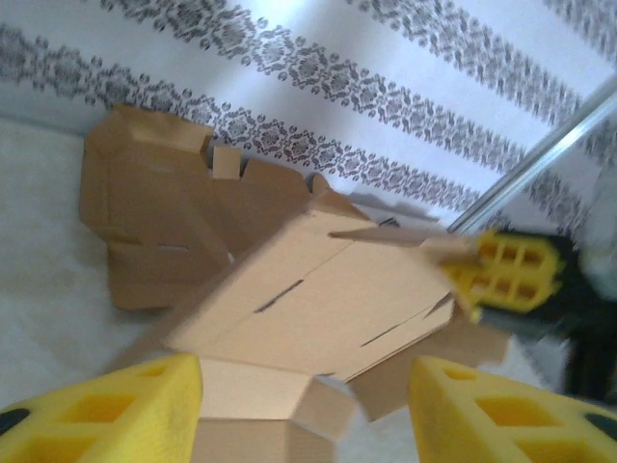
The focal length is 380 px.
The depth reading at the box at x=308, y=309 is 251 millimeters.
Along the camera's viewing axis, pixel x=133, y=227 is 470 millimeters out.
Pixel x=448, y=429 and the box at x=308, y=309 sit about 183 millimeters from each other.
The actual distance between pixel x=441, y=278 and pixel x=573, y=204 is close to 690 millimeters.
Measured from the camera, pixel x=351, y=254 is 212 millimeters away.
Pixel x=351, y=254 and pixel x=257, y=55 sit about 425 millimeters from each other.
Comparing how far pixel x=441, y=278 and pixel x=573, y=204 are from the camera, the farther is pixel x=573, y=204.
